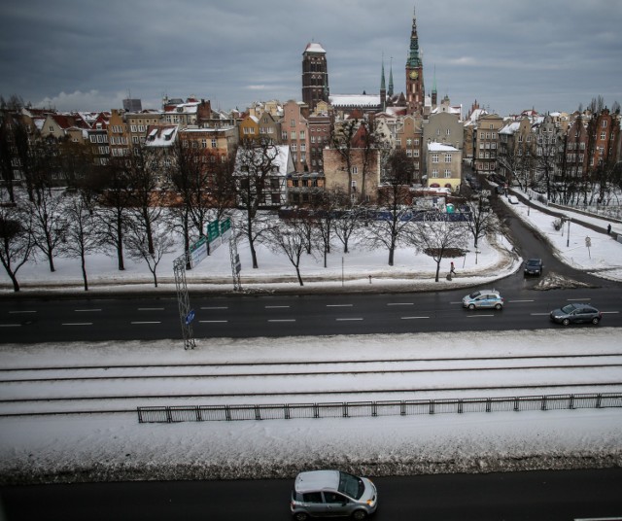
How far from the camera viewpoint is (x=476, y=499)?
1584 centimetres

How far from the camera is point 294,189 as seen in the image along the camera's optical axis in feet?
230

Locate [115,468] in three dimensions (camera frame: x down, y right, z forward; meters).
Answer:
(7.86, -7.38, 17.67)

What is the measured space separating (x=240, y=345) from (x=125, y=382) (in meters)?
6.65

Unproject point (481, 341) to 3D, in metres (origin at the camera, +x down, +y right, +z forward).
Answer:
(4.74, 9.96, 27.38)

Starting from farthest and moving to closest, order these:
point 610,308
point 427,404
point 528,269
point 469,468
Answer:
point 528,269, point 610,308, point 427,404, point 469,468

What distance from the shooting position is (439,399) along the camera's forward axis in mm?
21297

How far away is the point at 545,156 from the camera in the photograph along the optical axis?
253 ft

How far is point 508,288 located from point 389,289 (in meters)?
9.63

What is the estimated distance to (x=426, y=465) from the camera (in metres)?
17.5

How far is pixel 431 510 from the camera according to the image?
1539 centimetres

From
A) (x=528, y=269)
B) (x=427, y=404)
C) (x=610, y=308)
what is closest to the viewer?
(x=427, y=404)

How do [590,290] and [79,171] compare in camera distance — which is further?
[79,171]

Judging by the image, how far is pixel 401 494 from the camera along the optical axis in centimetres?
1622

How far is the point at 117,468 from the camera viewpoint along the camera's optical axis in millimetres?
17656

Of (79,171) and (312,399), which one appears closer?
(312,399)

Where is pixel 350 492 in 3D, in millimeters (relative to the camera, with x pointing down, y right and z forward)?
(7551, 1282, 15273)

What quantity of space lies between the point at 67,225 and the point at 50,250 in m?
2.73

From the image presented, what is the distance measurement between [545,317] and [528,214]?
128 feet

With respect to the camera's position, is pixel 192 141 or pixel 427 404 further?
pixel 192 141

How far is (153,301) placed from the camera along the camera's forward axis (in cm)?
3638

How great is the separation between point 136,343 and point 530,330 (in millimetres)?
23976

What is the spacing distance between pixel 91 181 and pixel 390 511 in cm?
5741
